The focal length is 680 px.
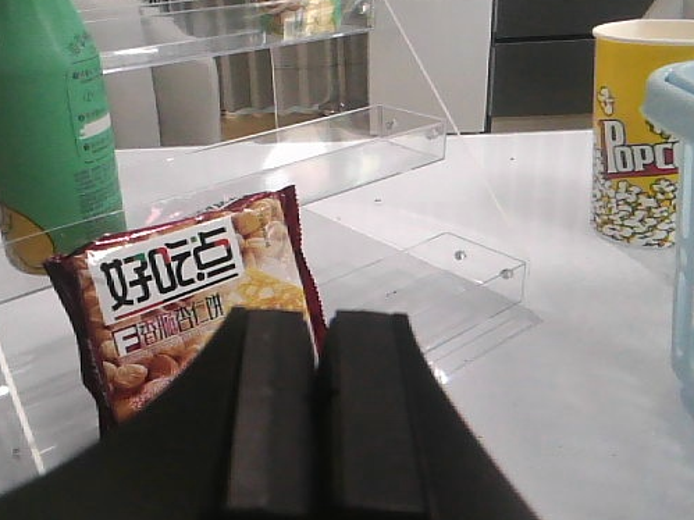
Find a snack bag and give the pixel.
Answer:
[191, 305]

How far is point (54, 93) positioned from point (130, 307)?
11.2 cm

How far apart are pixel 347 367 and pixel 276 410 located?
0.041 ft

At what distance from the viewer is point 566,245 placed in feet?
1.993

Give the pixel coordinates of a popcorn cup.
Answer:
(652, 131)

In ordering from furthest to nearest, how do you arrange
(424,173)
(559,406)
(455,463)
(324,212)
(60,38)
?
1. (424,173)
2. (324,212)
3. (559,406)
4. (60,38)
5. (455,463)

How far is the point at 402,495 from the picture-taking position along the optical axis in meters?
0.073

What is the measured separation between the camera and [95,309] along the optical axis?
33.0cm

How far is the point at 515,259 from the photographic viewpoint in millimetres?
586

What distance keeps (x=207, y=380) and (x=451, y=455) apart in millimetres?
33

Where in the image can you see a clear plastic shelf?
(223,152)

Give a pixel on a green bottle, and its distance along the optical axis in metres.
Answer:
[42, 84], 0.321 metres

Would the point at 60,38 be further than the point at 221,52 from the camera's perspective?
No

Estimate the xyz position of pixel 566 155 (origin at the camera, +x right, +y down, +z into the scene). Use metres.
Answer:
(0.265, -0.127, 0.829)

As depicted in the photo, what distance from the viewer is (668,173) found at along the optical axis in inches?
21.99

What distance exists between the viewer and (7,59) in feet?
1.029

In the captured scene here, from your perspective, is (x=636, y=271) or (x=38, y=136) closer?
(x=38, y=136)

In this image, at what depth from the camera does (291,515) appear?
0.239 feet

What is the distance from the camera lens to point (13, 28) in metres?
0.311

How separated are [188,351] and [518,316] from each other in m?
0.255

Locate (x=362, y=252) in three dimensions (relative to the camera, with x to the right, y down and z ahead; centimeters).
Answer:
(1.4, -0.7, 60.9)
